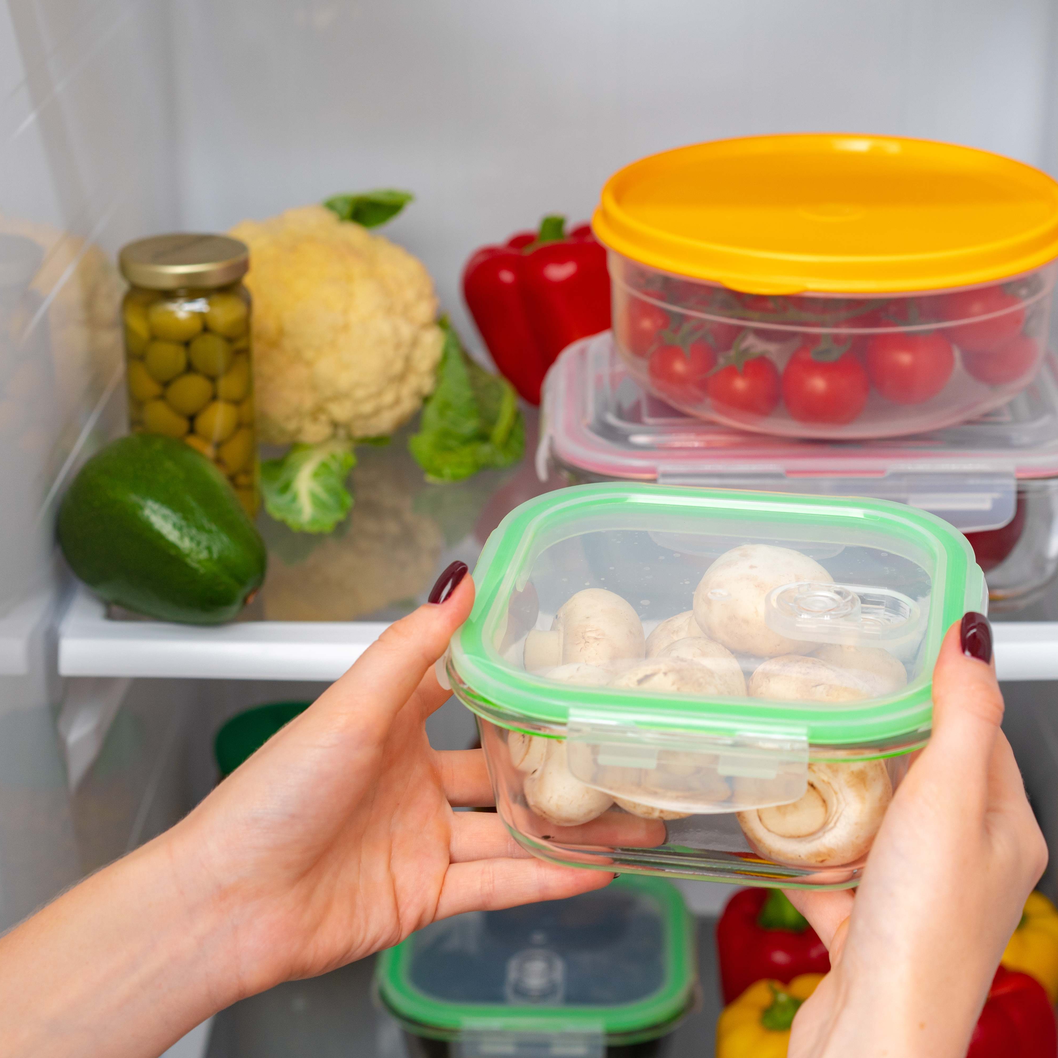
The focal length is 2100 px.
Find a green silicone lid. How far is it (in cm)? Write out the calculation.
Position in the image: (662, 584)
Opposite edges: (472, 612), (981, 598)
Span in the image = √((981 − 472)² + (612 − 598)²) = 509 px
Actual span ≈ 17.3 cm
Depth = focal length × actual span / span in the image = 2100 × 17.3 / 509 = 71.4 cm
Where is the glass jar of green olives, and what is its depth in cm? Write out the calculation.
Position in the image: (191, 349)
Opposite edges: (169, 235), (248, 511)
Span in the image = √((248 − 169)² + (511 − 235)²) = 287 px
Actual span ≈ 12.3 cm
Depth = focal length × actual span / span in the image = 2100 × 12.3 / 287 = 90.0 cm
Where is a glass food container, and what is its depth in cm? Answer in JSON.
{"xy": [930, 473], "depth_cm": 84.3}
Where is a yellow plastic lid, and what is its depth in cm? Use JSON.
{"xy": [837, 214], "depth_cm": 85.3}
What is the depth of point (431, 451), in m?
1.017
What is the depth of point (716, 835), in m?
0.681
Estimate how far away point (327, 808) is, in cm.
71.4
